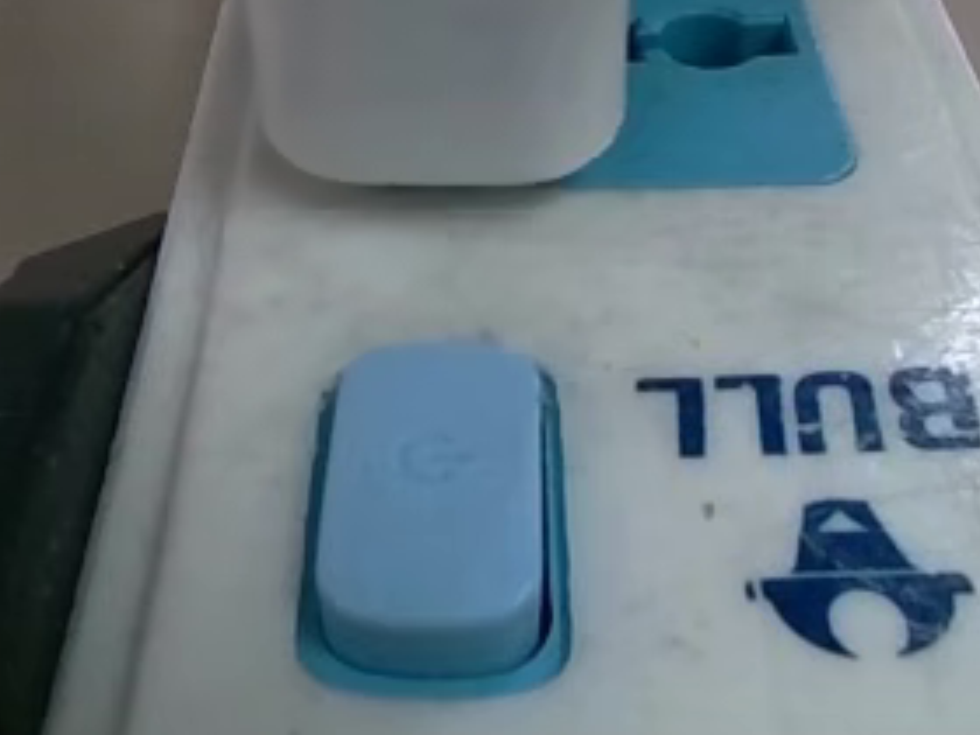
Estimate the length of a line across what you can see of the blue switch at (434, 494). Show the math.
True size ≈ 1.9 cm
Opposite edges: (434, 341), (434, 694)
Size in pixels = 694 - 341 = 353 px
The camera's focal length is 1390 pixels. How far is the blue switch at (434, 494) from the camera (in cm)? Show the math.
Depth = focal length × true size / size in pixels = 1390 × 1.9 / 353 = 7.5 cm
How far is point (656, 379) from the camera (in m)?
0.08
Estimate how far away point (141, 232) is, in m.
0.09
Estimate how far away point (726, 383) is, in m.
0.08
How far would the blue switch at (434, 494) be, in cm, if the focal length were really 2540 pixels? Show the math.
Depth = focal length × true size / size in pixels = 2540 × 1.9 / 353 = 13.7 cm
